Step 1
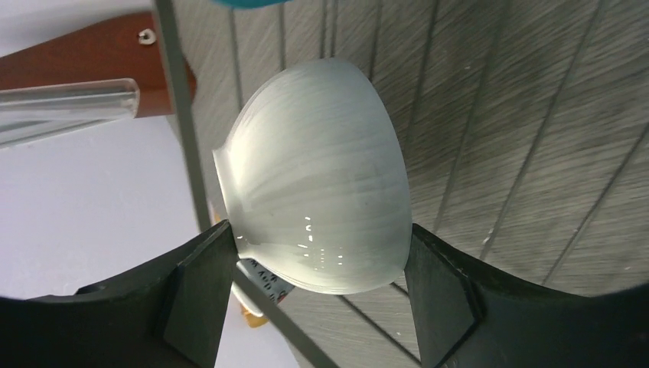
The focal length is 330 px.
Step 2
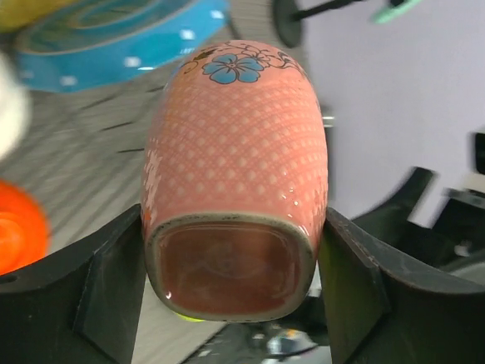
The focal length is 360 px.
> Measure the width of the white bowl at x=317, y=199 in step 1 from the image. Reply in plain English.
For the white bowl at x=317, y=199 in step 1, the width is 7.1 centimeters.
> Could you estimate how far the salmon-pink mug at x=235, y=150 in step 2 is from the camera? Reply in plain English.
The depth of the salmon-pink mug at x=235, y=150 in step 2 is 10.7 centimeters.
